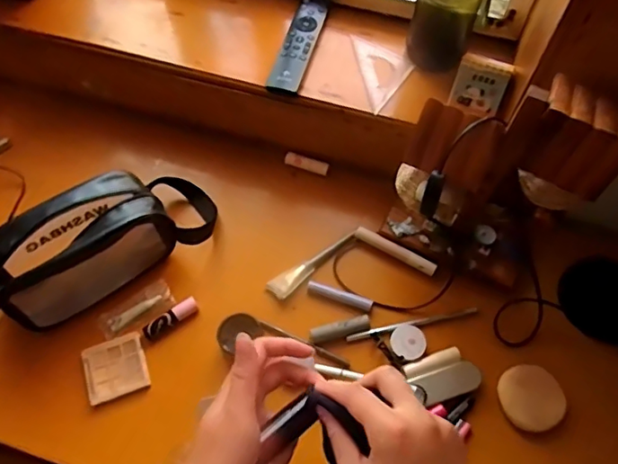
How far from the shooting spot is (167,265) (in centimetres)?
72.3

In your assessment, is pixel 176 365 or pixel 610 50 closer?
pixel 610 50

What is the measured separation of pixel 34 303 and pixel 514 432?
578 millimetres

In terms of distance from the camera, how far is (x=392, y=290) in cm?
71.2

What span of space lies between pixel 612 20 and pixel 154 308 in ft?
1.931

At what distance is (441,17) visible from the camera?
668 millimetres

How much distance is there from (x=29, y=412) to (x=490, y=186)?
1.958 ft

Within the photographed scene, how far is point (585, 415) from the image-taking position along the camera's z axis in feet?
2.058

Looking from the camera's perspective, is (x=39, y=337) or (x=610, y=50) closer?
(x=610, y=50)

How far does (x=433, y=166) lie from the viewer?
56.2 cm

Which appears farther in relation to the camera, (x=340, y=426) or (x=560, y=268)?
(x=560, y=268)

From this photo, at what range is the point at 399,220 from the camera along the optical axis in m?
0.737

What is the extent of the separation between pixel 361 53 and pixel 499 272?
34.6 cm

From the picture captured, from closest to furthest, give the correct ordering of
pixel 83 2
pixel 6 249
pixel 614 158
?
pixel 614 158 < pixel 6 249 < pixel 83 2

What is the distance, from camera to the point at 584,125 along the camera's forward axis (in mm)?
480

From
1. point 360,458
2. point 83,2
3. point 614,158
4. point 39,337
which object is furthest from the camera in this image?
point 83,2

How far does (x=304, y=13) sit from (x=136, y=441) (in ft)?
1.948

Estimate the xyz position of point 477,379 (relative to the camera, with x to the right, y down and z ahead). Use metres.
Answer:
(0.199, 0.175, 0.642)

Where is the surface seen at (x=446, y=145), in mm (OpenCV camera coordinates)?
(141, -89, 555)

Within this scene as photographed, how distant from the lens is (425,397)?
2.070ft

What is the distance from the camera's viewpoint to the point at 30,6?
77.4 centimetres

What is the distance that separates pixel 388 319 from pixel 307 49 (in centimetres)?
37.2

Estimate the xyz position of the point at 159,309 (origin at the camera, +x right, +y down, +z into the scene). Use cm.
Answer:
(-19.2, 10.0, 69.5)
